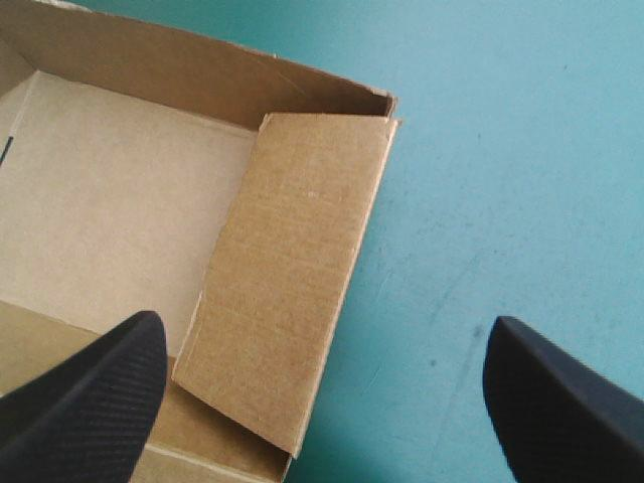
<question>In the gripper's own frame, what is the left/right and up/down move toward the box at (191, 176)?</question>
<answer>Left: 3.9 in and down: 1.2 in.</answer>
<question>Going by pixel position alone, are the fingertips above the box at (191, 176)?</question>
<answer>No.</answer>
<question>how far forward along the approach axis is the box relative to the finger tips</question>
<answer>10.2 in.</answer>
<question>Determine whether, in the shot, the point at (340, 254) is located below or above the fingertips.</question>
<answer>Above.</answer>
